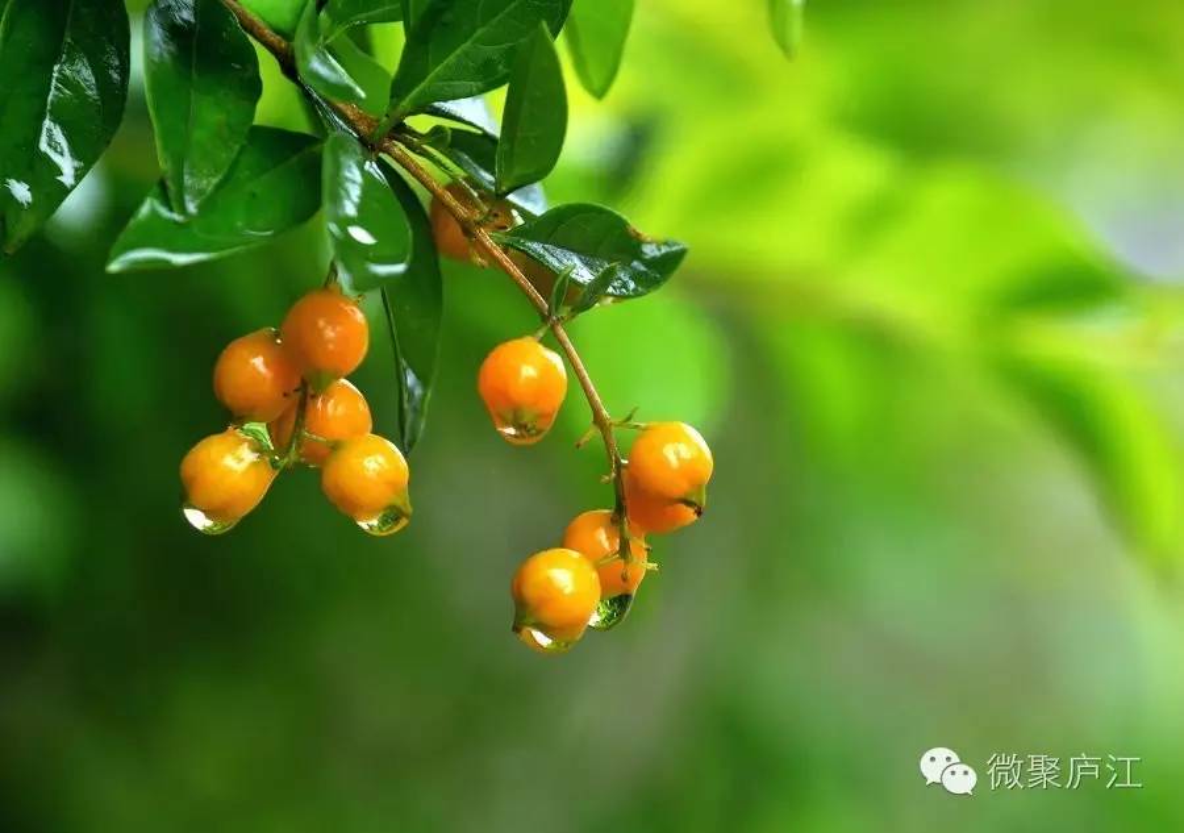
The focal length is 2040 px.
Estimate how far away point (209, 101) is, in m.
0.22
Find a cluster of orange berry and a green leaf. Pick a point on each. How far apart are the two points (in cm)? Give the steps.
Cluster of orange berry: at (592, 534), depth ~ 24.0 cm
Green leaf: at (413, 317), depth ~ 23.9 cm
Gap across the image ~ 3.3 cm
Depth gap = 24.0 - 23.9 = 0.1 cm
Distance = sqrt(gap across the image**2 + depth gap**2) = sqrt(3.3**2 + 0.1**2) = 3.3 cm
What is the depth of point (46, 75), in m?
0.23
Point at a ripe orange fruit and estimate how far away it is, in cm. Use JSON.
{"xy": [522, 388], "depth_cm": 22.5}
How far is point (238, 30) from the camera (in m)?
0.23
